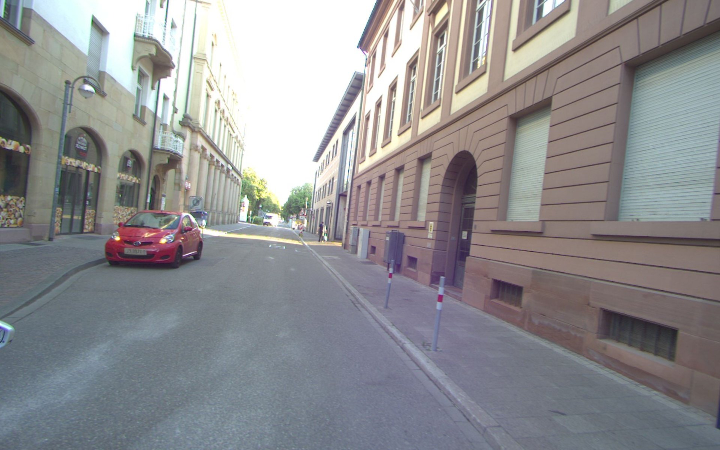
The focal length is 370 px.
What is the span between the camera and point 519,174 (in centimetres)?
767

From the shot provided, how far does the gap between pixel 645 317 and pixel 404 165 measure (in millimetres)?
10900

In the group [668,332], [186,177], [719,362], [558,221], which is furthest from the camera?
[186,177]

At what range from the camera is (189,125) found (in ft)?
86.4

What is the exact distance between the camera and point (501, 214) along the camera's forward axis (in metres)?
7.88

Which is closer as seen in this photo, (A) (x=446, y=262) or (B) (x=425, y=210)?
(A) (x=446, y=262)

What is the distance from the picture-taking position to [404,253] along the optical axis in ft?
43.8

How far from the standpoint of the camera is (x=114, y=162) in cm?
1501

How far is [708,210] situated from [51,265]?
10.9 meters

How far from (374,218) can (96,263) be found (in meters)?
11.9

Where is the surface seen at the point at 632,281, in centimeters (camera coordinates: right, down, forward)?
(349, 58, 477)

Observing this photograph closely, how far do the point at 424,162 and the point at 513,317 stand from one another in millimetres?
7265

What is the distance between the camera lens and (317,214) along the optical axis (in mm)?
49655

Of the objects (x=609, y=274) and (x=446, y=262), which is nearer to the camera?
(x=609, y=274)

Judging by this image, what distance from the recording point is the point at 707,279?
3.94m

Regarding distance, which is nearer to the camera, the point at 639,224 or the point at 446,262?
the point at 639,224

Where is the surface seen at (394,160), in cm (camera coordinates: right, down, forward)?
(141, -309, 1594)

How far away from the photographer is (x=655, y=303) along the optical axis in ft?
14.4

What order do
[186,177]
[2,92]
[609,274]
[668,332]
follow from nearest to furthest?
[668,332], [609,274], [2,92], [186,177]

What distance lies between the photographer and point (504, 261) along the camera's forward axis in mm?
7458

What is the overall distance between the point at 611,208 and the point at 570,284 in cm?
123

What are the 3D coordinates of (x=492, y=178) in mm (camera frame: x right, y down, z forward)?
(2913, -1200, 8205)

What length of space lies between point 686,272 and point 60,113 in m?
15.1
